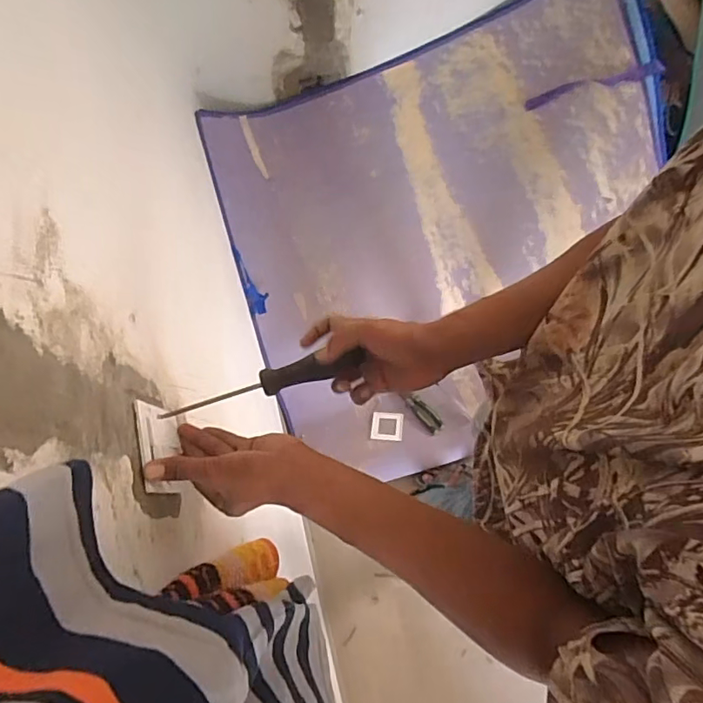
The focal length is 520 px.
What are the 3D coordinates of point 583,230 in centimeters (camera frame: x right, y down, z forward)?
(61.2, -31.8, 136.1)

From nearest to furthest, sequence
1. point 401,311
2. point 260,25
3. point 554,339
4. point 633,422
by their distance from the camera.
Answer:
point 633,422, point 554,339, point 260,25, point 401,311

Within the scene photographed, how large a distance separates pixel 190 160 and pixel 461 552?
1342 mm

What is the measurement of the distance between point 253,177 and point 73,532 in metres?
1.270

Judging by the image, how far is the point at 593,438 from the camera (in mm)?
318

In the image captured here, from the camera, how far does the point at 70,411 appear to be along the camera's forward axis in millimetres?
354

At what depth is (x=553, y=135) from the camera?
1.290 m

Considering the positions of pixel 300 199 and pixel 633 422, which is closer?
pixel 633 422

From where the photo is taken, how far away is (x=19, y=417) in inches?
11.70

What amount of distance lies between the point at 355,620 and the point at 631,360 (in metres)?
1.258

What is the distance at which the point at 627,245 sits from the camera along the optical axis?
14.63 inches

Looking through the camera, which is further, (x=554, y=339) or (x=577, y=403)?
(x=554, y=339)

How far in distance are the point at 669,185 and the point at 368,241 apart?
3.846 ft

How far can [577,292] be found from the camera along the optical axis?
0.420m

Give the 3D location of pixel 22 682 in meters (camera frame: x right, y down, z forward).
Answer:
(-0.114, 0.114, 0.178)

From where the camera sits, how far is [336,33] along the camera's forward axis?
1286 mm

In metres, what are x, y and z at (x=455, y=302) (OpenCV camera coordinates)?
(0.305, -0.144, 1.513)

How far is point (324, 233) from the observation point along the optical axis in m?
1.459

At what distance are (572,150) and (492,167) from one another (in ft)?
0.686

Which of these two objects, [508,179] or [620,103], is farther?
[508,179]

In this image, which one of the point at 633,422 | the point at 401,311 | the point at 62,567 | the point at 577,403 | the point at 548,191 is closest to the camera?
the point at 62,567

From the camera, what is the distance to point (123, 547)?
14.75 inches

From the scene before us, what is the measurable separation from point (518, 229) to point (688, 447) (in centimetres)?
125.4
